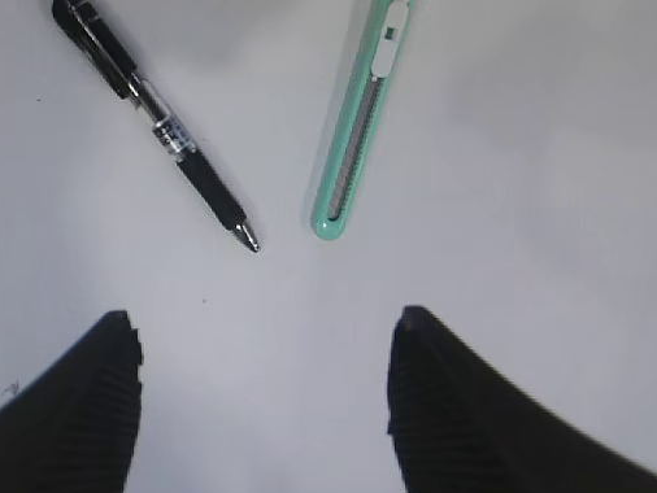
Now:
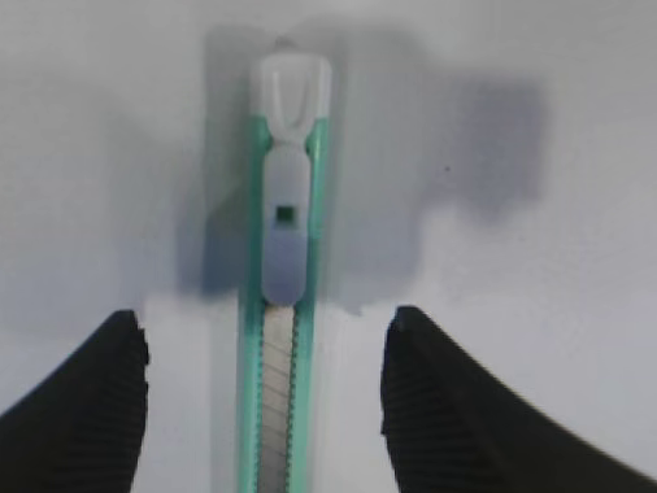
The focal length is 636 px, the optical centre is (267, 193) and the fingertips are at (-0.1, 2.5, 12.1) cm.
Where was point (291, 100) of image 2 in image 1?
out of view
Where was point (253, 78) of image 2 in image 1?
out of view
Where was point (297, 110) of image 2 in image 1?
out of view
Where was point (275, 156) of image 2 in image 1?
[393, 5]
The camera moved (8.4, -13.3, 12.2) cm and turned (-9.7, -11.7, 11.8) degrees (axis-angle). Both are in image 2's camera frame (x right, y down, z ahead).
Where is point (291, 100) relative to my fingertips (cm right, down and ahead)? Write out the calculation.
Same point in image 1: out of view, so can't triangulate
Depth by eye ≈ 11.9 cm
Right of the camera = (x - centre x) · depth / focal length = (291 - 267) · 11.9 / 636 = 0.4 cm
Down from the camera = (y - centre y) · depth / focal length = (100 - 193) · 11.9 / 636 = -1.7 cm
Offset = (right, down, depth) - fingertips = (0.4, -1.7, 11.9) - (-0.1, 2.5, 12.1) = (0.5, -4.2, -0.2) cm
Between the fingers? no
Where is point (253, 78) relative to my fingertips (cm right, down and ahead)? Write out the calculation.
Same point in image 1: out of view, so can't triangulate
Depth by eye ≈ 12.1 cm
Right of the camera = (x - centre x) · depth / focal length = (253 - 267) · 12.1 / 636 = -0.3 cm
Down from the camera = (y - centre y) · depth / focal length = (78 - 193) · 12.1 / 636 = -2.2 cm
Offset = (right, down, depth) - fingertips = (-0.3, -2.2, 12.1) - (-0.1, 2.5, 12.1) = (-0.2, -4.7, 0.0) cm
Between the fingers? no
